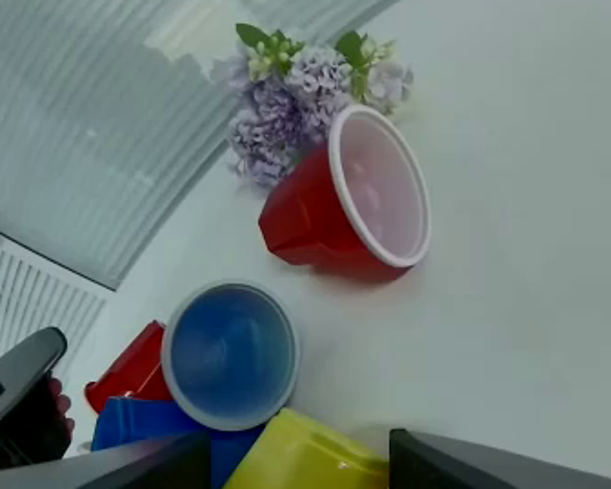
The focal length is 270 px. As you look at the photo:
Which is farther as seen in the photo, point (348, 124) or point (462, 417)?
point (348, 124)

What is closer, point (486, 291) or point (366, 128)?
point (486, 291)

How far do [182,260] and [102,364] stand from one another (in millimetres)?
264

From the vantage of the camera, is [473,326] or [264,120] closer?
[473,326]

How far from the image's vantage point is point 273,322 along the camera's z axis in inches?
5.83

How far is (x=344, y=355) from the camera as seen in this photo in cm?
13.2

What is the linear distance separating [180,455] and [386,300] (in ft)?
0.370

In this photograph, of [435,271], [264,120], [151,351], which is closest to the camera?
[435,271]

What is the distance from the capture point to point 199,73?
1.320 feet

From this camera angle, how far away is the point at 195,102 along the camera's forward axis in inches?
16.71

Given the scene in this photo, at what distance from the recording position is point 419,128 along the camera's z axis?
0.192 meters

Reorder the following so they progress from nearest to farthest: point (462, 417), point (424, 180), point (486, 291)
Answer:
point (462, 417) < point (486, 291) < point (424, 180)

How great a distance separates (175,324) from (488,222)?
15.9 cm

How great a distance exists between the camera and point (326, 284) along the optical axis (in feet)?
0.548

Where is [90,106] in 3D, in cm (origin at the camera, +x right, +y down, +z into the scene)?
(-33.6, -23.3, 36.0)

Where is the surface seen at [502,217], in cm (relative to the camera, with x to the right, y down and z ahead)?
(9.6, -1.6, 12.0)

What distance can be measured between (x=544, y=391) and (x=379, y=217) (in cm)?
11.9

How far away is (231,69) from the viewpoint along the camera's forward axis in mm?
229

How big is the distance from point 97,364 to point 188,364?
459 millimetres

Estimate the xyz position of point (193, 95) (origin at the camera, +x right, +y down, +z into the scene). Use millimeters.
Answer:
(-179, -248, 417)

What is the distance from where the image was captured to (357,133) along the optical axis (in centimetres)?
13.3

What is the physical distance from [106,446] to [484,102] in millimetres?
293

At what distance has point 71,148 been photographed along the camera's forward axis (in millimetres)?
377
